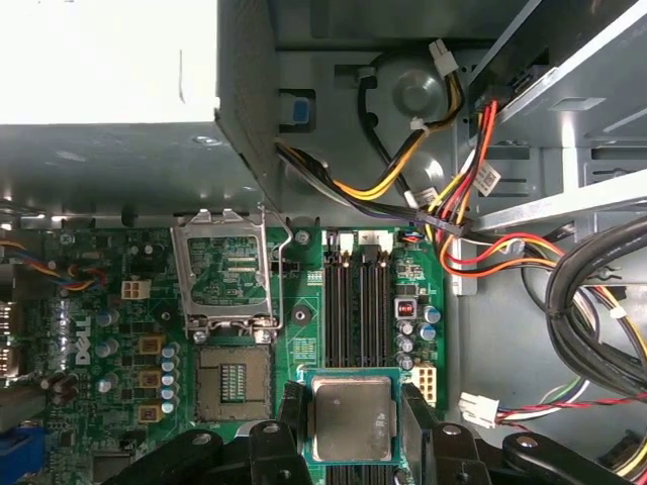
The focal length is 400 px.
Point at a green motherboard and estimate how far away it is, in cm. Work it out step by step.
Location: (145, 383)
Edges: (27, 358), (444, 346)
Size in the image = √((444 − 27)² + (358 − 346)²) = 417 px
Physical size ≈ 23.2 cm
Depth = focal length × physical size / size in the image = 400 × 23.2 / 417 = 22.3 cm
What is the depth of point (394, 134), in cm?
23.8
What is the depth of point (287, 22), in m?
0.211
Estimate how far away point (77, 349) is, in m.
0.221
